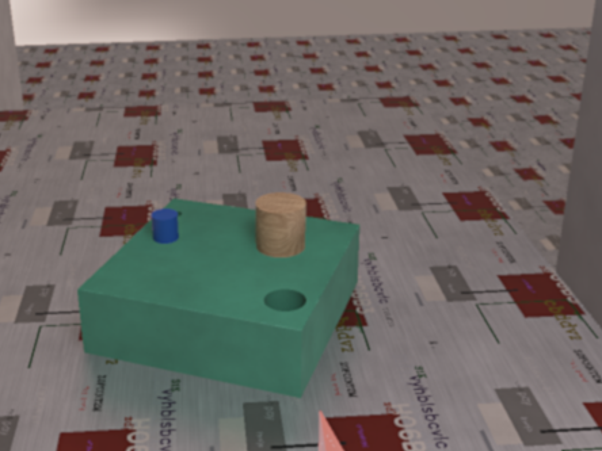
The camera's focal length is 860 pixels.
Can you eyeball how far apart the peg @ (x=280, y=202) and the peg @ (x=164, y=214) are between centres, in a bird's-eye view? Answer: Around 0.09 metres.
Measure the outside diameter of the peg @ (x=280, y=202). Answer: Around 0.04 metres.
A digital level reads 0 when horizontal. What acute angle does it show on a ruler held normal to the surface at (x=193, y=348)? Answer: Around 0°.
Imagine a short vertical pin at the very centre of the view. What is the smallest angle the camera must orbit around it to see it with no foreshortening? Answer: Around 26°.
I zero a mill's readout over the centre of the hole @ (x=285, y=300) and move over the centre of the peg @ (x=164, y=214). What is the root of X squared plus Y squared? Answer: Around 0.13 metres.
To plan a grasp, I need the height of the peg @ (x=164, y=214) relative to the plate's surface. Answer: Around 0.02 metres.
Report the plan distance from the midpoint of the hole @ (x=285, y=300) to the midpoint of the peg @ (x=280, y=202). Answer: Around 0.08 metres.
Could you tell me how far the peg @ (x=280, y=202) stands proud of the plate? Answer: Around 0.04 metres.
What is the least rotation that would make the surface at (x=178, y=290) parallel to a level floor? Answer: Around 0°.
